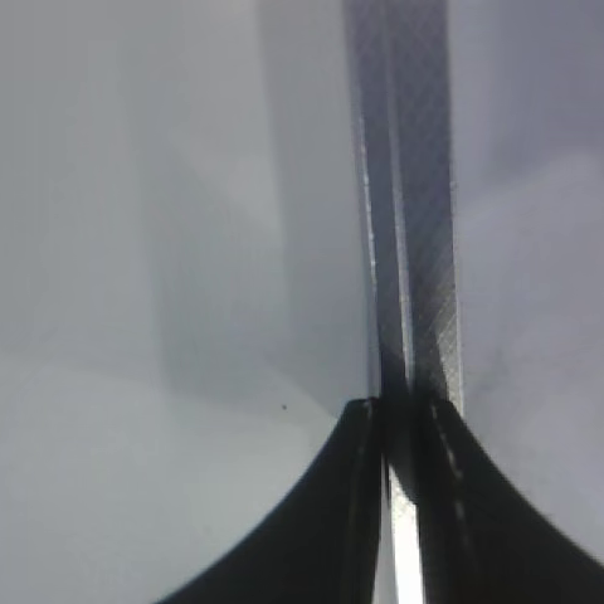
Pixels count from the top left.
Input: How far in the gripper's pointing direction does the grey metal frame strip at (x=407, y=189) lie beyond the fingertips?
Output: 0.014 metres or so.
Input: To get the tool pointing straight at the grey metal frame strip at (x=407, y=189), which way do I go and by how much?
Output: Just 0.001 metres right and 0.051 metres up.
